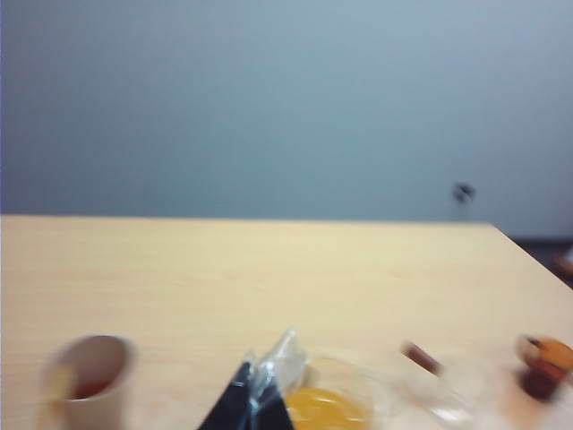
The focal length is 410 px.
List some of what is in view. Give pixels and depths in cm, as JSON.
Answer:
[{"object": "amber cup", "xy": [543, 365], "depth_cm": 51.0}]

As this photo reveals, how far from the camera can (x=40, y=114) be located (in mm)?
1639

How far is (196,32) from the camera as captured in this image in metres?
1.590

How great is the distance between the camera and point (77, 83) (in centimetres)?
160.4

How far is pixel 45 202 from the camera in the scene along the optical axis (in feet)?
5.948

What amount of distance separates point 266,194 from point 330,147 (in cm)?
38.1

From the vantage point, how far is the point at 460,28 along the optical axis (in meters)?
1.798

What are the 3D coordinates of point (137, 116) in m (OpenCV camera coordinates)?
(-0.650, -0.412, 1.693)

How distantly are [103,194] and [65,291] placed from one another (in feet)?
4.497

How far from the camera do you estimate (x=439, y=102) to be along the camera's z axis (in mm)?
1945

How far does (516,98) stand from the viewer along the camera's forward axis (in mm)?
2021

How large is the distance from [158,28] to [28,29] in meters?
0.469

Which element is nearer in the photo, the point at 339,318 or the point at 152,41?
the point at 339,318

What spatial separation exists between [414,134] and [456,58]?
377 millimetres

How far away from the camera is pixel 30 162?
1.725 m

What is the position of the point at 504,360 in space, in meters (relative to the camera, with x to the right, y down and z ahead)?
(0.296, 0.204, 0.576)

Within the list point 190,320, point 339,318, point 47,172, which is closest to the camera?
point 190,320

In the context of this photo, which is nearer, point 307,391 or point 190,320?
point 307,391
